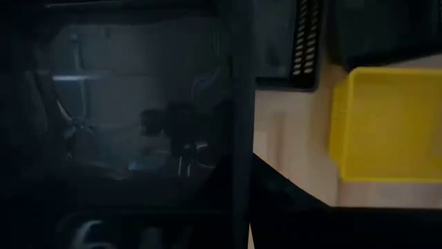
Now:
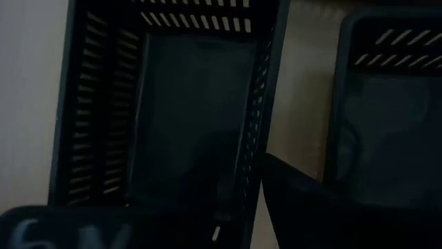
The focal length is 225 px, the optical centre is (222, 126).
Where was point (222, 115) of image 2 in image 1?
[270, 19]
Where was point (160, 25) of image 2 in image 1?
out of view
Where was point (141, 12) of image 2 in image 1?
out of view
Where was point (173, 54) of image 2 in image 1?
out of view
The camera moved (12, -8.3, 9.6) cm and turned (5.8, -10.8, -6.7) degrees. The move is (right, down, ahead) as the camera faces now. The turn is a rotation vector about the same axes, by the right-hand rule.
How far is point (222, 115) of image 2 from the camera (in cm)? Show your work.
Same point in image 1: (270, 19)
Lens distortion: small
Corrected for the turn = (270, 19) rotated by (-5.8, 10.8, 6.7) degrees = (325, 49)
Parallax in x = 325 - 222 = 103 px
Pixels from centre = 325 - 222 = 103 px
Depth = (focal length · move right - pixels from centre · move ahead) / parallax = (225 · 12 - 103 · 9.6) / 103 = (2700 - 988.8) / 103 = 1711.2 / 103 = 16.6 cm
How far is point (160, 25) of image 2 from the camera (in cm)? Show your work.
Same point in image 1: out of view, so can't triangulate
Depth ≈ 16.0 cm
